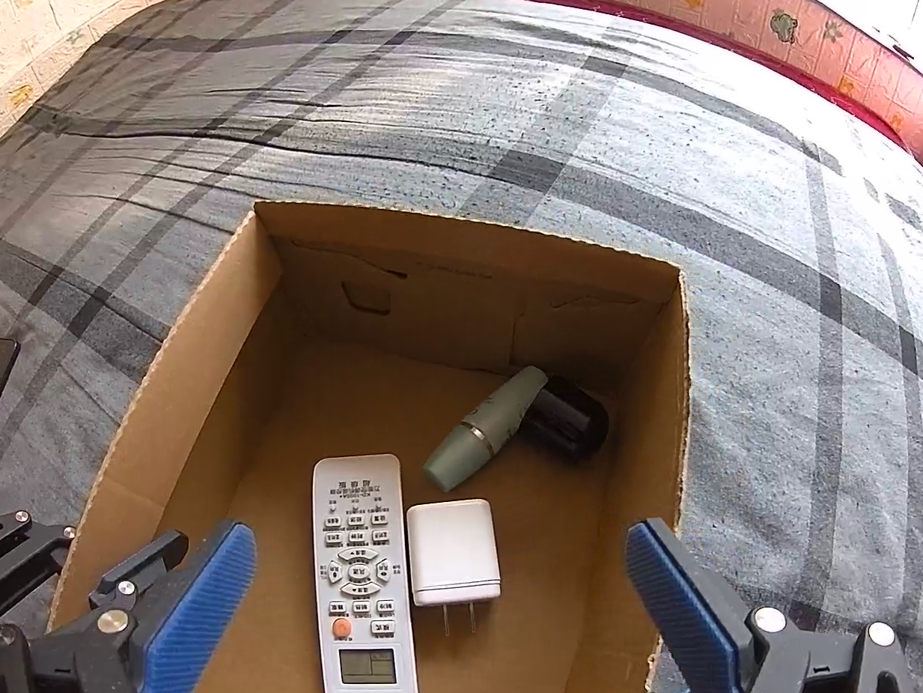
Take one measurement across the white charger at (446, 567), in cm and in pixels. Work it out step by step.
Real size ~ 4.2 cm
Edge pixels: (410, 571), (498, 562)
Size in pixels = sqrt((498 - 410)**2 + (571 - 562)**2) = 88 px
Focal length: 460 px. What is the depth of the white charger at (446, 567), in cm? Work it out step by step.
Distance = focal length * real size / size in pixels = 460 * 4.2 / 88 = 22.0 cm
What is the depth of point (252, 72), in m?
0.55
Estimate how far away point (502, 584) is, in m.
0.23
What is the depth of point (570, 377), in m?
0.27
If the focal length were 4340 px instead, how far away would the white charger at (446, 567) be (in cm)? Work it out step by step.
Distance = focal length * real size / size in pixels = 4340 * 4.2 / 88 = 207.1 cm
